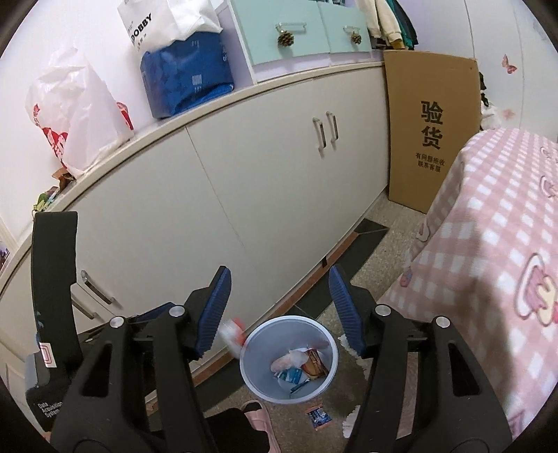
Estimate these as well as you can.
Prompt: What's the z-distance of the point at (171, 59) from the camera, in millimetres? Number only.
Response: 385

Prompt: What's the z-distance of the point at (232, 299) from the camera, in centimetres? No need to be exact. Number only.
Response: 61

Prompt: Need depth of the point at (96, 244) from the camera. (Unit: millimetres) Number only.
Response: 298

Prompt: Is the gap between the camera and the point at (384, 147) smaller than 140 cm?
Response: yes

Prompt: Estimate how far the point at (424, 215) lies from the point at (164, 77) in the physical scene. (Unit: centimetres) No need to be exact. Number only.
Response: 128

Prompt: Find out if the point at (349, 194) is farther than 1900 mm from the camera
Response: no

